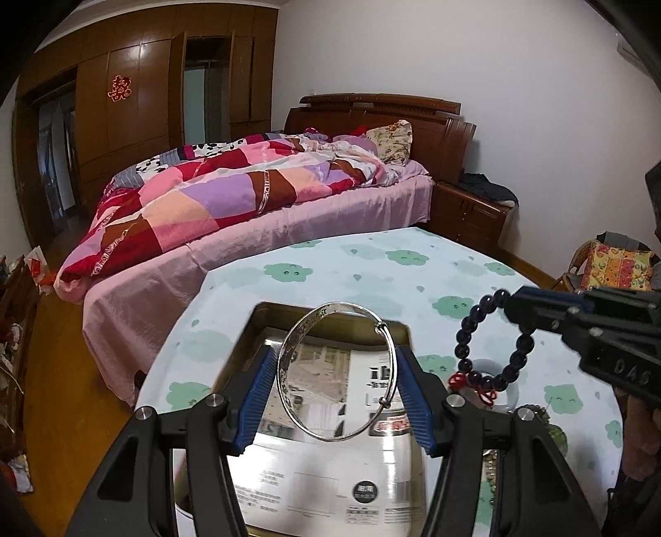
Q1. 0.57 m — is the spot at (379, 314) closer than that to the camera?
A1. yes

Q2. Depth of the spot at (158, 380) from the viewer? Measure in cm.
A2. 20.5 cm

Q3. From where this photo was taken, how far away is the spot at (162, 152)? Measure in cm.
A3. 219.1 cm

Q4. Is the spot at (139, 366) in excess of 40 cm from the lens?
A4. yes

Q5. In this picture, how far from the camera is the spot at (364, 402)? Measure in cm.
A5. 20.8 cm

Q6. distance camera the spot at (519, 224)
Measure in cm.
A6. 145.6 cm

